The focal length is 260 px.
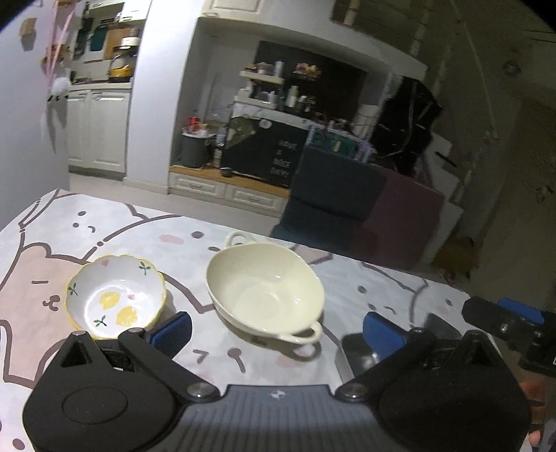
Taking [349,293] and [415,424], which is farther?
[349,293]

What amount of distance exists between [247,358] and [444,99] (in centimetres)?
219.5

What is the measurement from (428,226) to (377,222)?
1.822 feet

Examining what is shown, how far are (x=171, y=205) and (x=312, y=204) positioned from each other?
4.101ft

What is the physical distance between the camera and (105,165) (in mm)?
1881

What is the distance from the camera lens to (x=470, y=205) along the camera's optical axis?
228.8 cm

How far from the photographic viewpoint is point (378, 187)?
1.046 metres

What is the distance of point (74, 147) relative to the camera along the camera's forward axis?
5.742 ft

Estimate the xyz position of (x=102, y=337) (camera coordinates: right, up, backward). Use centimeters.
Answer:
(-22.7, -10.7, -27.0)

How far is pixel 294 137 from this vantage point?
1.807 metres

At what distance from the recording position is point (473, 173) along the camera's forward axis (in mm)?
1765

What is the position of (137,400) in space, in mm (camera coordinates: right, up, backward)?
(-35, -36, -50)

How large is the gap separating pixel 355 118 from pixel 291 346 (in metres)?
2.183

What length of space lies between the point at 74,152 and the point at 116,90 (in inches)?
31.08

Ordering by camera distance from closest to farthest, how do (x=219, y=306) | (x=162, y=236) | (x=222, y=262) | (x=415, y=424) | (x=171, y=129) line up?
(x=415, y=424) → (x=219, y=306) → (x=222, y=262) → (x=162, y=236) → (x=171, y=129)

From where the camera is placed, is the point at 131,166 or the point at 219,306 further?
the point at 131,166

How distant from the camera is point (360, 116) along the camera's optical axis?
187.2 centimetres

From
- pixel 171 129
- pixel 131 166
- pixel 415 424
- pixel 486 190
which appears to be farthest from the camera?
pixel 486 190

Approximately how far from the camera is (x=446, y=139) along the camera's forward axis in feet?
5.327

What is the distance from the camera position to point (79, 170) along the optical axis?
1.903 m

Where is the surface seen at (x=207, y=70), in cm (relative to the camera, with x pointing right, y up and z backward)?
(-60.9, 159.7, -178.8)

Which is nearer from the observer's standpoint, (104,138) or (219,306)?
(219,306)

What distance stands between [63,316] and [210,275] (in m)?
0.235
